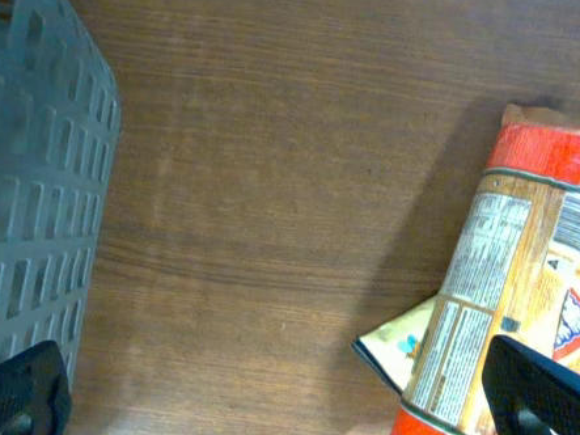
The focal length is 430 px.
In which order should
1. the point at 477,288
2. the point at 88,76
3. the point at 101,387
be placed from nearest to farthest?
1. the point at 88,76
2. the point at 477,288
3. the point at 101,387

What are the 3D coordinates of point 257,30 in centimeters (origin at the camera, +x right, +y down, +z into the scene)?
(-2.7, -15.5, 35.0)

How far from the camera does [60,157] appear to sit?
0.24 metres

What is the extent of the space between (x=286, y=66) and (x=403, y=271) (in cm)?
19.3

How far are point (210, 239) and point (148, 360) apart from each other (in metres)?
0.11

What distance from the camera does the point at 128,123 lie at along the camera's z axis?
34.3 centimetres

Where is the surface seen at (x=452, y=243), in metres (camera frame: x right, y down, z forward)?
(0.131, 0.021, 0.347)

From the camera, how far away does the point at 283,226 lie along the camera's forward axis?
0.34 m

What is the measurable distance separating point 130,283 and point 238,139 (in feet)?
0.48

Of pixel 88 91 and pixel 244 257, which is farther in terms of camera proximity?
pixel 244 257

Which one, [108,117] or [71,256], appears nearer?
[71,256]

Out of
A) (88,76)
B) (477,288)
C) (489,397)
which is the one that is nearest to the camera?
(489,397)

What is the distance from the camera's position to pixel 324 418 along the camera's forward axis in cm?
33.9

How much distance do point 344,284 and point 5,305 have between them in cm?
23.1

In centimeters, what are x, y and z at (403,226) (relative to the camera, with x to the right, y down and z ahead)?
(9.2, 0.7, 34.6)

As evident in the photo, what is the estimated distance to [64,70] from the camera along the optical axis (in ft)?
0.74

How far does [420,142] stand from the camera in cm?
35.0

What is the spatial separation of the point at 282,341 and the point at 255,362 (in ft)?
0.09

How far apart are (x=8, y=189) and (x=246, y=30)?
236mm

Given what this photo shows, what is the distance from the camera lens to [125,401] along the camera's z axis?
0.34m

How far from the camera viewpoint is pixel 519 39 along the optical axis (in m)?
0.35

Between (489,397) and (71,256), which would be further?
(71,256)

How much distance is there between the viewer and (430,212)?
34.8 centimetres
